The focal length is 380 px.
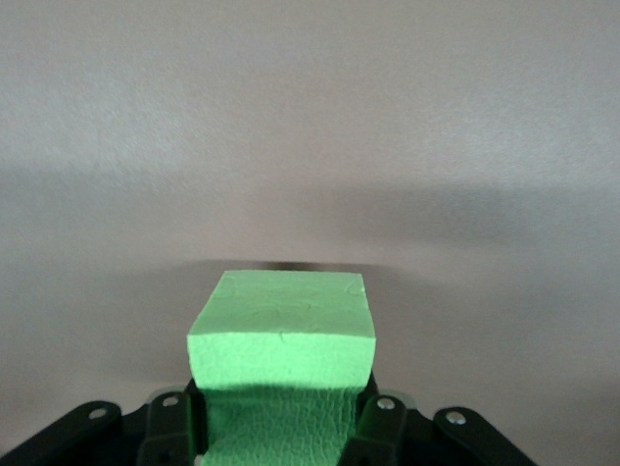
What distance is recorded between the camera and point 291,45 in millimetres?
188

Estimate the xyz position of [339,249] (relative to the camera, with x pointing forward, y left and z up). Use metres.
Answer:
(0.206, -0.016, -0.009)

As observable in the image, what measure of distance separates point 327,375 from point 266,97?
13.7 centimetres

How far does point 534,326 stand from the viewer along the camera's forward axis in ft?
0.70

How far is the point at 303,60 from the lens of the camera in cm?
19.0

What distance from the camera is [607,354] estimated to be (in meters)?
0.22

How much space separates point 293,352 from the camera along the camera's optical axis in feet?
0.38

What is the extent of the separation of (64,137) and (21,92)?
29mm

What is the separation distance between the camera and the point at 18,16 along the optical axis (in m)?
0.18

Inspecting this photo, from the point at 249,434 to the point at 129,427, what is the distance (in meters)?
0.04

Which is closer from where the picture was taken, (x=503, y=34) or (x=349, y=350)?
(x=349, y=350)

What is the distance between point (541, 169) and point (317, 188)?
12.0cm

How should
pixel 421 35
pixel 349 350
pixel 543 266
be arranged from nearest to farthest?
1. pixel 349 350
2. pixel 421 35
3. pixel 543 266

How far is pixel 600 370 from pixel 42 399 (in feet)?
1.07

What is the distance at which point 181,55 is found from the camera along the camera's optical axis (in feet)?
0.62

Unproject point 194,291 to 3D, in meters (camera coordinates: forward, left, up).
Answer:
(0.207, 0.063, -0.032)

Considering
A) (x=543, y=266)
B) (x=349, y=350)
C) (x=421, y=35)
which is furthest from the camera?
(x=543, y=266)

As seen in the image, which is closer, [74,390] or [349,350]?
[349,350]

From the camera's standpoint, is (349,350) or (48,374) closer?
(349,350)

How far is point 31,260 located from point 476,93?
251mm

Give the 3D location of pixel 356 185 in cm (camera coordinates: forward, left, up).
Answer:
(20.0, -2.4, 2.5)

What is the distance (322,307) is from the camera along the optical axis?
0.436 ft

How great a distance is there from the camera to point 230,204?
0.20 meters
